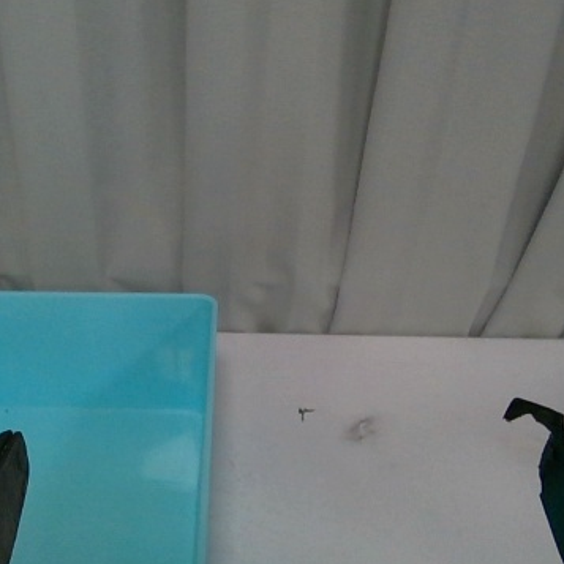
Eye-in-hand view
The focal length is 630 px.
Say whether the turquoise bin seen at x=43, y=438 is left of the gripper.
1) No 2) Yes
2
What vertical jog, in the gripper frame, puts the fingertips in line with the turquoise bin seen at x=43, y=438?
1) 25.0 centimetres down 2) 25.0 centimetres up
1
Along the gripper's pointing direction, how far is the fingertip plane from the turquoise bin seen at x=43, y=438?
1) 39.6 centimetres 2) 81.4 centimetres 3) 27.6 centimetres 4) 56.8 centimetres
3
